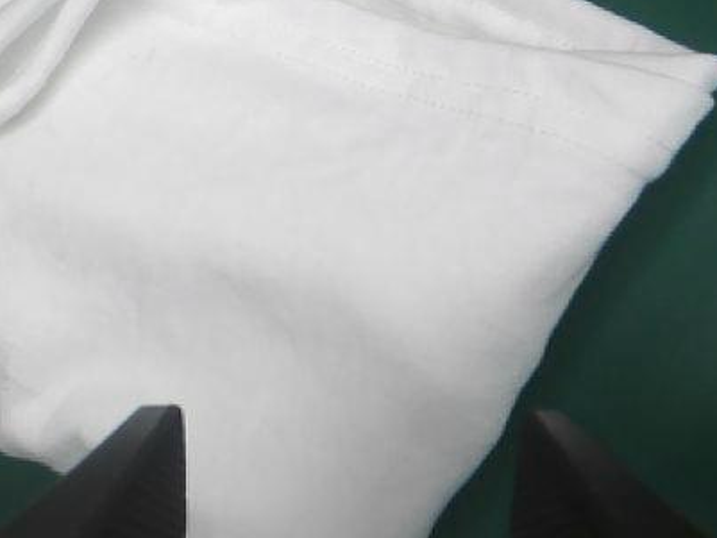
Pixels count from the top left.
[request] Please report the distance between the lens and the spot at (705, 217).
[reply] 182 mm
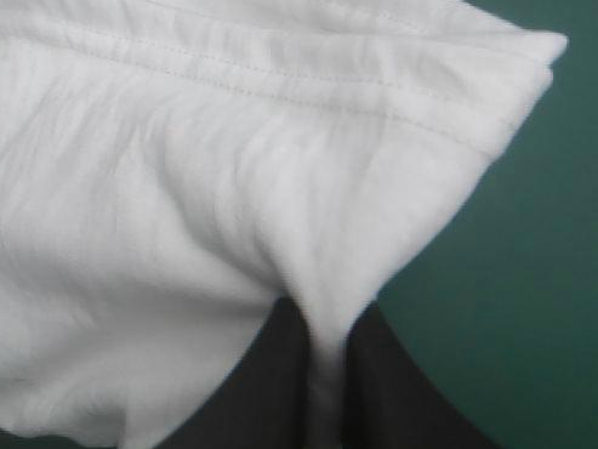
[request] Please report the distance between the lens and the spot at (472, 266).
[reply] 220 mm
